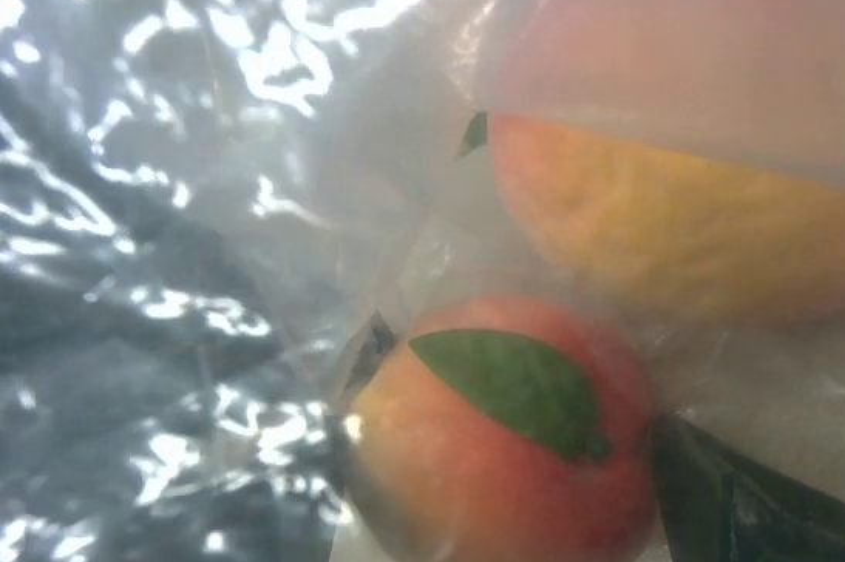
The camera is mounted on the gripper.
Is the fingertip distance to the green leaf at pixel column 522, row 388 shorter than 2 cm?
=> No.
